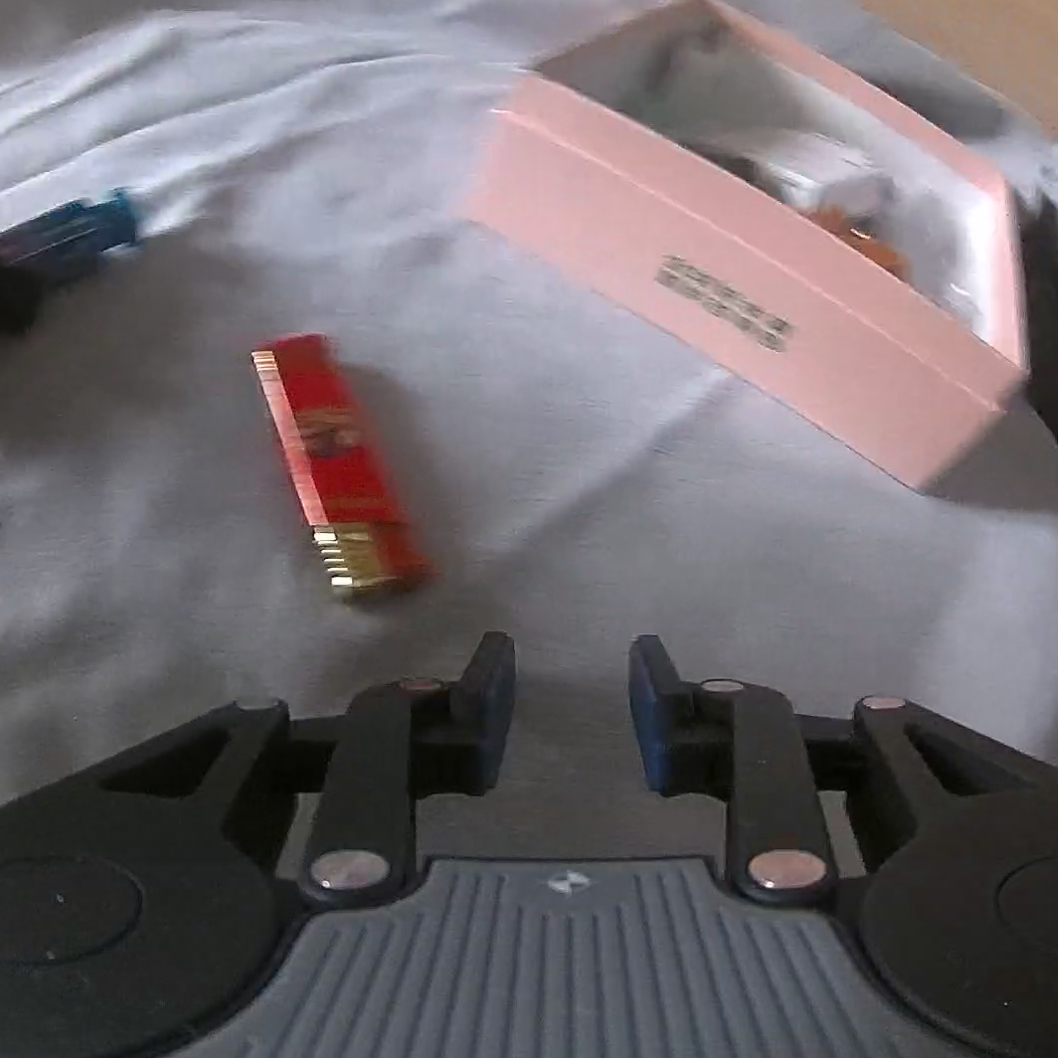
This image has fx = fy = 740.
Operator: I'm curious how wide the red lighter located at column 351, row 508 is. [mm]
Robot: 22 mm
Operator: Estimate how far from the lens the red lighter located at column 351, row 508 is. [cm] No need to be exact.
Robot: 17 cm
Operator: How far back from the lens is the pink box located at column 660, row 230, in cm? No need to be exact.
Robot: 24 cm
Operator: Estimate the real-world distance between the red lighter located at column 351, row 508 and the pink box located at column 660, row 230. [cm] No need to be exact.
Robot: 14 cm
